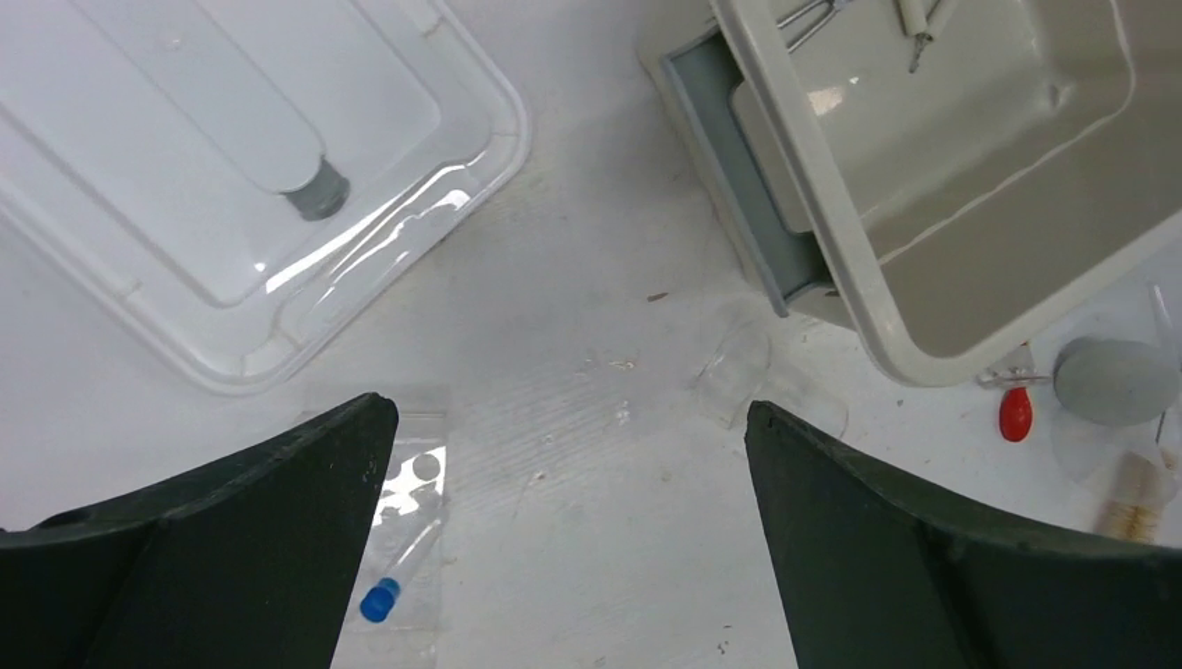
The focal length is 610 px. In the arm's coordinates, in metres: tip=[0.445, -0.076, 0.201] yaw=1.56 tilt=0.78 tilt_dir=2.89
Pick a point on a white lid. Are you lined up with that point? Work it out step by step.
White lid: pixel (257, 145)
Going straight down, the gripper lands at: (503, 328)
Error right in the picture: about -0.118 m
Error up in the picture: about 0.092 m
Picture right, in the arm's axes = (cos(yaw), sin(yaw)) = (cos(1.56), sin(1.56)) = (0.011, 1.000)
Picture up, in the arm's axes = (-sin(yaw), cos(yaw)) = (-1.000, 0.011)
Move = error right * picture right + error up * picture up = -0.118 * (0.011, 1.000) + 0.092 * (-1.000, 0.011) = (-0.093, -0.117) m
Goal = tip + move = (0.445, -0.076) + (-0.093, -0.117) = (0.352, -0.193) m
Length of the move = sqrt((-0.093)^2 + (-0.117)^2) = 0.149 m
Lined up (within 0.02 m)? 0.149 >= 0.02, so no
